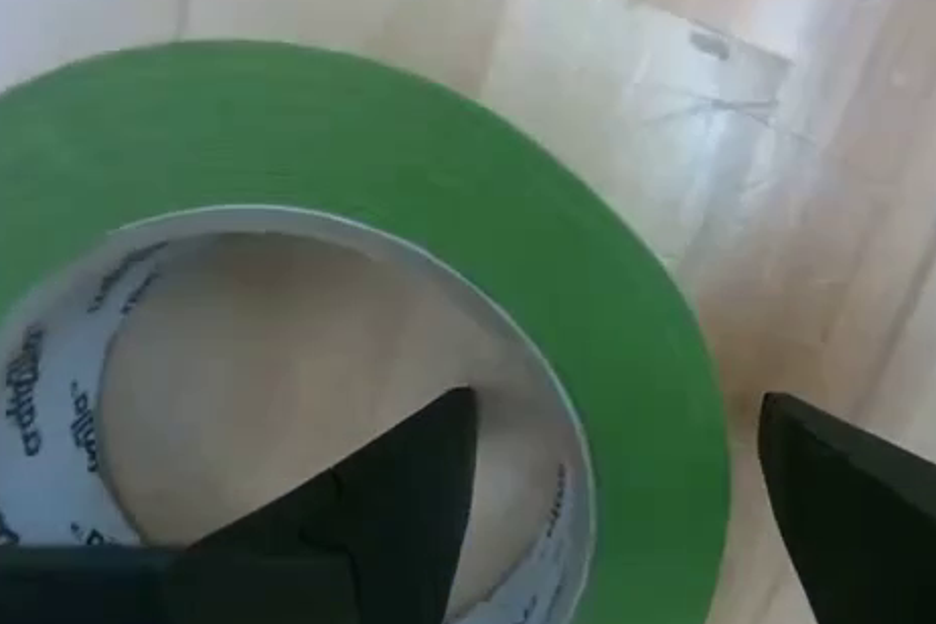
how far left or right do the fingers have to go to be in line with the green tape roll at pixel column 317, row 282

Best guess: 5 centimetres to the left.

